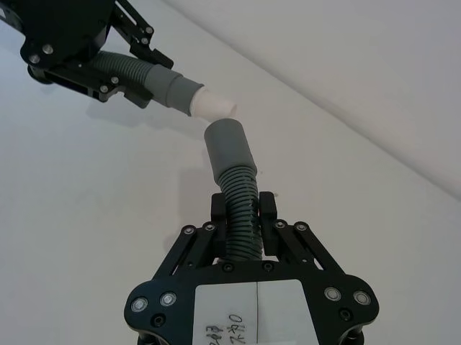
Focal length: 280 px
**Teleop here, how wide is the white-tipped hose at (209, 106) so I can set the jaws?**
The true width of the white-tipped hose at (209, 106) is 1.8 cm.

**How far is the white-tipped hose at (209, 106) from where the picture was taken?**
Relative to the camera, the white-tipped hose at (209, 106) sits at a depth of 18.3 cm.

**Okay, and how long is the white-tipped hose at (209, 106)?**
Measured along its longest side, the white-tipped hose at (209, 106) is about 2.5 cm.

